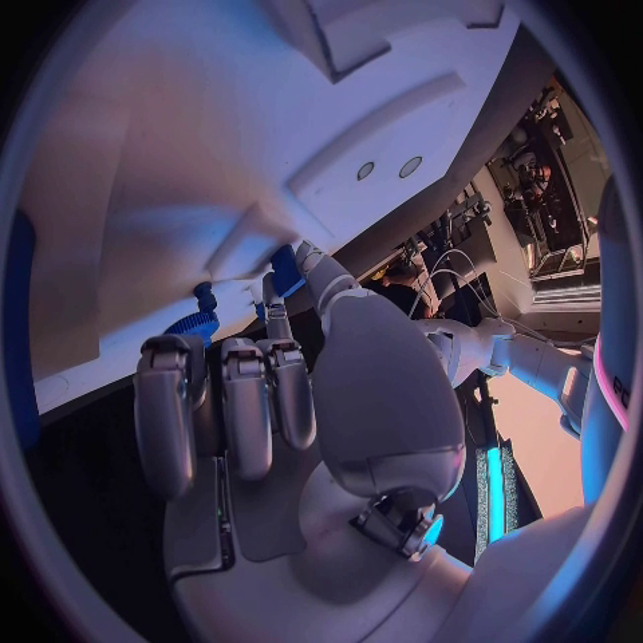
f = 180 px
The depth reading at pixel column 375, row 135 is 7 cm.
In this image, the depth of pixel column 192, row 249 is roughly 8 cm.
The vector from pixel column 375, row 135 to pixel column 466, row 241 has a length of 150 cm.
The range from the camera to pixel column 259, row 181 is 7 cm.
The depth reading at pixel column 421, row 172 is 13 cm.
